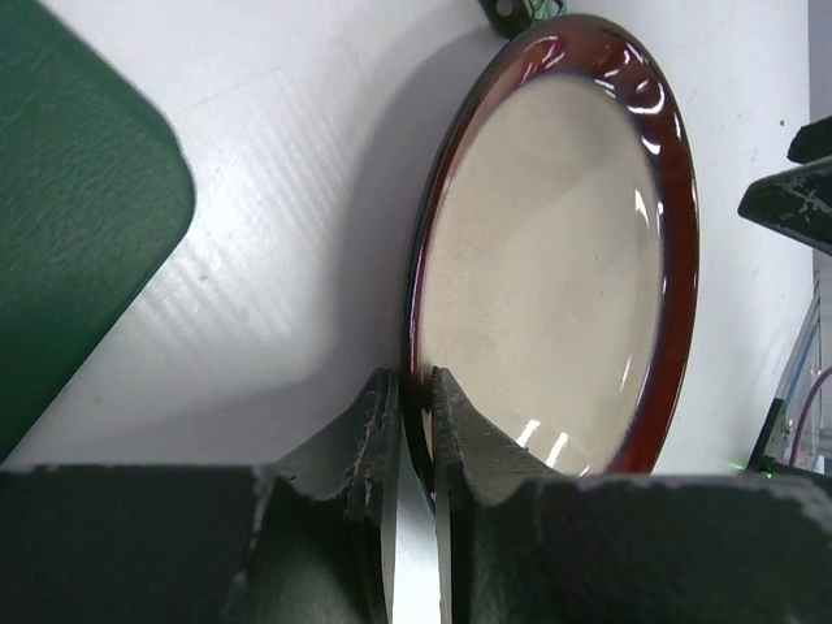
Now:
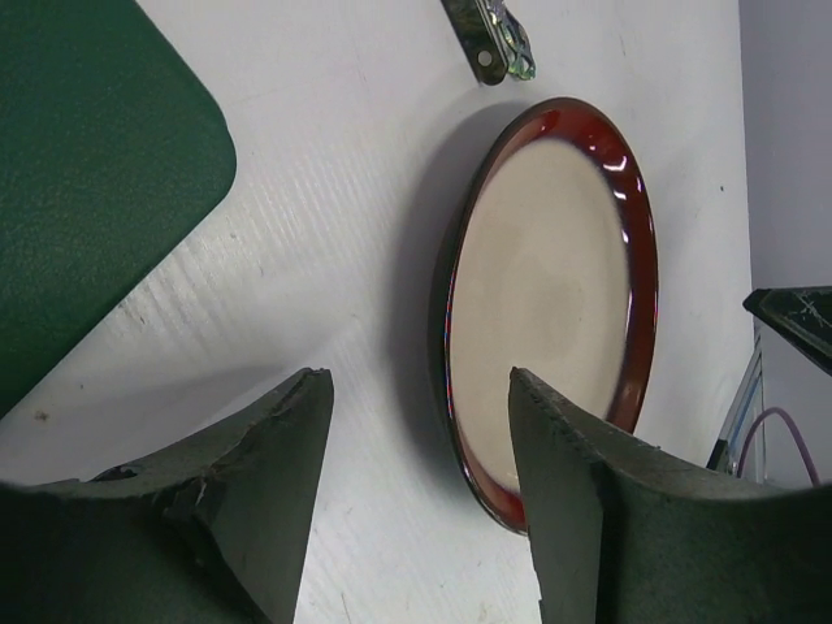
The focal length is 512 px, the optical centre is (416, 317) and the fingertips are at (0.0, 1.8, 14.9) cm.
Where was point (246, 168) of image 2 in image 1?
[211, 189]
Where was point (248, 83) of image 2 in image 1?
[203, 78]
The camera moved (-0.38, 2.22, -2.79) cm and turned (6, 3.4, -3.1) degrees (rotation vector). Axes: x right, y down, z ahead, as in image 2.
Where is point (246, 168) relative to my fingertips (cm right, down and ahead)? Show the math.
Match in image 1: (211, 189)
Lens distortion: small
Corrected for the turn = (211, 189) rotated by (-6, -3.4, 3.1) degrees = (186, 231)
Shift in y = 231 - 168 = 63 px
Pixels from centre = 231 - 317 = -86 px
Depth = (focal length · move down - pixels from centre · move ahead) / shift = (512 · 2.22 - (-86) · (-2.79)) / 63 = (1136.64 - 239.94) / 63 = 896.7 / 63 = 14.2 cm
Right of the camera = (x - centre x) · depth / focal length = (246 - 416) · 14.2 / 512 = -4.7 cm
Down from the camera = (y - centre y) · depth / focal length = (168 - 317) · 14.2 / 512 = -4.1 cm
Offset = (right, down, depth) - fingertips = (-4.7, -4.1, 14.2) - (0.0, 1.8, 14.9) = (-4.7, -5.9, -0.7) cm
Between the fingers? no
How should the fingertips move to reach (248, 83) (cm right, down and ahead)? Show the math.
Match in image 1: (203, 78)
Lens distortion: small
Corrected for the turn = (203, 78) rotated by (-6, -3.4, 3.1) degrees = (188, 124)
Shift in x = 188 - 248 = -60 px
Pixels from centre = 188 - 416 = -228 px
Depth = (focal length · move right - pixels from centre · move ahead) / shift = (512 · (-0.38) - (-228) · (-2.79)) / (-60) = (-194.56 - 636.12) / (-60) = -830.68 / (-60) = 13.8 cm
Right of the camera = (x - centre x) · depth / focal length = (248 - 416) · 13.8 / 512 = -4.5 cm
Down from the camera = (y - centre y) · depth / focal length = (83 - 317) · 13.8 / 512 = -6.3 cm
Offset = (right, down, depth) - fingertips = (-4.5, -6.3, 13.8) - (0.0, 1.8, 14.9) = (-4.5, -8.1, -1.1) cm
Between the fingers? no
